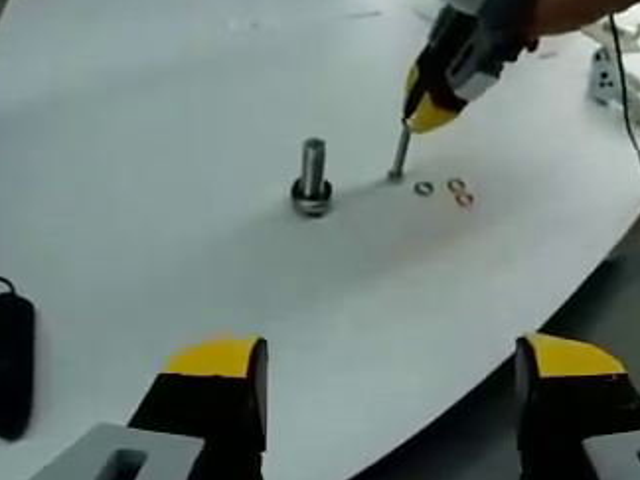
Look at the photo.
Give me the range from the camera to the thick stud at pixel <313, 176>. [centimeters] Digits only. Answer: 33.7
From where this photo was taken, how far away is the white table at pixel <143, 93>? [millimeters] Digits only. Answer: 465
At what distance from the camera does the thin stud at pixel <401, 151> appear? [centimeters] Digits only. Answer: 37.4
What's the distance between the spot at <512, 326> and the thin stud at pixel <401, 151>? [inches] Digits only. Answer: 7.3
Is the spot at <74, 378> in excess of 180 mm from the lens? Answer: Yep
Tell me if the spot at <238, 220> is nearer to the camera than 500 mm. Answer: Yep
